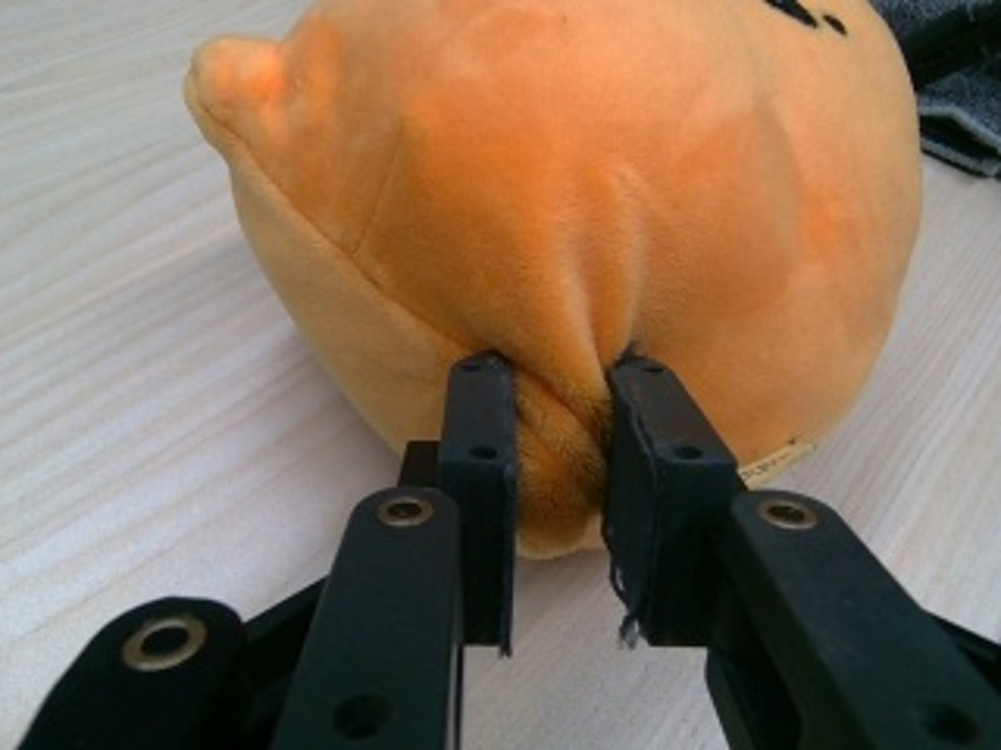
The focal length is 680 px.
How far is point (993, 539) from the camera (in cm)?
17.4
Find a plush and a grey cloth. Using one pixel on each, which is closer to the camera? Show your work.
Plush: at (564, 182), depth ≈ 9.0 cm
Grey cloth: at (993, 107), depth ≈ 28.3 cm
Comparison: 9.0 < 28.3
Closer to the camera: plush
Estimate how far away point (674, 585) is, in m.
0.077
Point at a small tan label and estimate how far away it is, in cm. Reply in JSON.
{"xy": [761, 470], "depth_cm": 12.7}
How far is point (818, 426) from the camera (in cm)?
12.8
